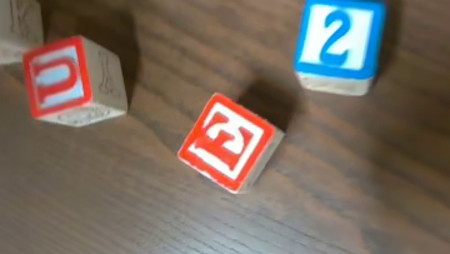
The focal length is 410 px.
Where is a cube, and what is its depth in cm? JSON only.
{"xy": [341, 20], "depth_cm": 15.2}
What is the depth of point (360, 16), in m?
0.151
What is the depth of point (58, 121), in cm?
18.7
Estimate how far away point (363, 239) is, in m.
0.177
